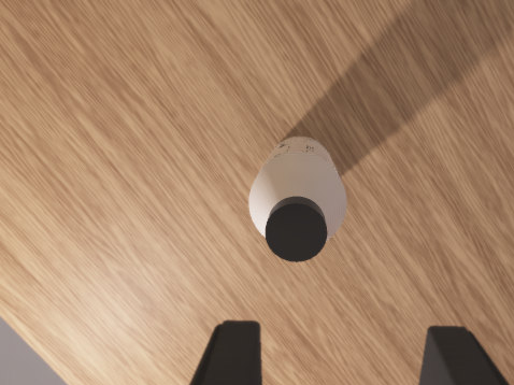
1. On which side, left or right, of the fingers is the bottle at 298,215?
left
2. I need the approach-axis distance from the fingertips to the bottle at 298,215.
86 mm
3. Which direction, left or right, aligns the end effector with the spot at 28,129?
left
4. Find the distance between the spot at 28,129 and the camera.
334 mm
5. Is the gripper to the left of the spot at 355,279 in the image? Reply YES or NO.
YES
